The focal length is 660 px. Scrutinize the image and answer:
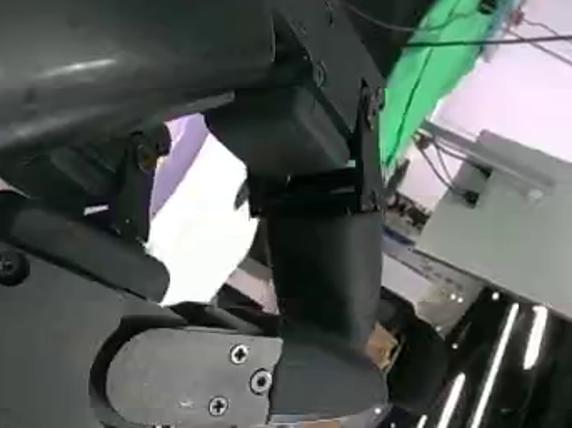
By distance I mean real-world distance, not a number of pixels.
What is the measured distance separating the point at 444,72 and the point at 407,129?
0.151 metres

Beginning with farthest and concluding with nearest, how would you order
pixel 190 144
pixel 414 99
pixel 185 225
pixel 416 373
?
pixel 416 373
pixel 414 99
pixel 185 225
pixel 190 144

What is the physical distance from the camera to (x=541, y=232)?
1.402m

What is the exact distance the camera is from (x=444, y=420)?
15.833 ft

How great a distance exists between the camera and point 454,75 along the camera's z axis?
1.328m

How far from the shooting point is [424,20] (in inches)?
32.82

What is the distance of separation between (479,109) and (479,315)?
340.8 centimetres

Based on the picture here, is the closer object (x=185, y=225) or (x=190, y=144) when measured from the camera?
(x=190, y=144)

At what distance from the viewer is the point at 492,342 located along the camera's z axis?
16.007 ft

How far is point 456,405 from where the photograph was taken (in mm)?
4880

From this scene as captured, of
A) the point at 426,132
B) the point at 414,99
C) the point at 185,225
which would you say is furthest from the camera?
the point at 426,132

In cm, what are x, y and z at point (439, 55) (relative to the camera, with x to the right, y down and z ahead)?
(22.0, -22.8, 95.7)

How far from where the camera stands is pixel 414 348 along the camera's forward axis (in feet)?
7.424

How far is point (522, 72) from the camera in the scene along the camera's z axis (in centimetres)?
203.4

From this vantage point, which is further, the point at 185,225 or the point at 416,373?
the point at 416,373

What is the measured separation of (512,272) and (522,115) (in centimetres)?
92.6

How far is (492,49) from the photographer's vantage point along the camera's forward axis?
1567 mm

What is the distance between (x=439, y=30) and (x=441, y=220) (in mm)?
647

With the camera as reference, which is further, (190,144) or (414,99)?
(414,99)

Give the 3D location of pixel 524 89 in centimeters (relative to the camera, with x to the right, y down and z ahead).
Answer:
(73.7, -38.8, 205.3)

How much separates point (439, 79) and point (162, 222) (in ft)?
2.285

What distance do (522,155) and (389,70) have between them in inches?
30.98

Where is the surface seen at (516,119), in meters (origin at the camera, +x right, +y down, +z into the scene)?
(0.732, -0.303, 2.110)
